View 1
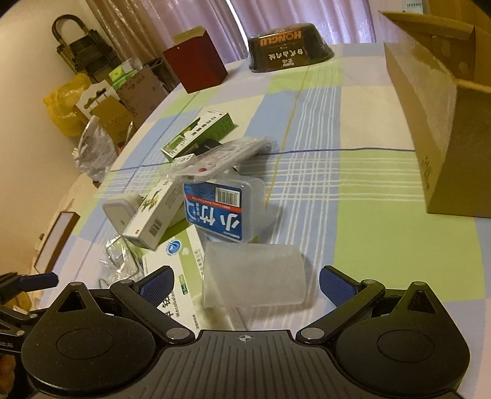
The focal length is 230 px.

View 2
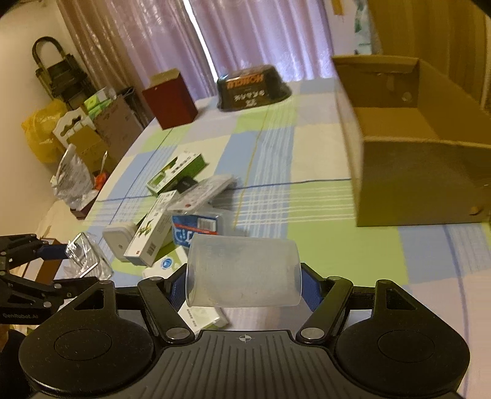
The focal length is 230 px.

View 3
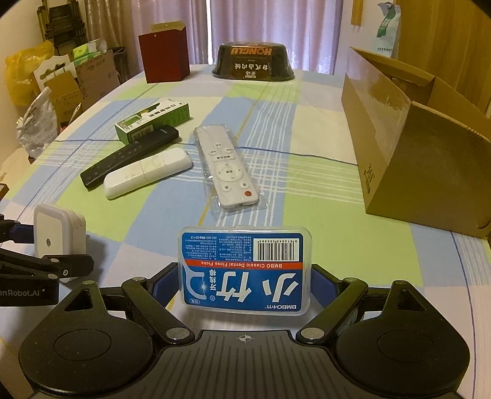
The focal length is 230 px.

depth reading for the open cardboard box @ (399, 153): 15.9 cm
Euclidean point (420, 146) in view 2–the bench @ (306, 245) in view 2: 17.2 cm
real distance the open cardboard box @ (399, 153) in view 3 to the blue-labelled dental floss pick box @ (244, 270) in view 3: 16.0 cm
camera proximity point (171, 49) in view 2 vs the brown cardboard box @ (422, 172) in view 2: the brown cardboard box @ (422, 172) in view 2
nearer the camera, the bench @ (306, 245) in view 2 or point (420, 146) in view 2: point (420, 146) in view 2
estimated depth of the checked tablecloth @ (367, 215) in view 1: 18.7 cm
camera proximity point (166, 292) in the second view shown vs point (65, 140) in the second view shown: point (166, 292) in the second view shown
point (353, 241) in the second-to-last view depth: 25.2 cm
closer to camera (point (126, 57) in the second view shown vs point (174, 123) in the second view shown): point (174, 123) in the second view shown
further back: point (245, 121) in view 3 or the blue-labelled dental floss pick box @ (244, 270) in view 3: point (245, 121) in view 3
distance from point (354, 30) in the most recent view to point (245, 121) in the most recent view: 91.0 cm
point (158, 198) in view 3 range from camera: 23.4 cm
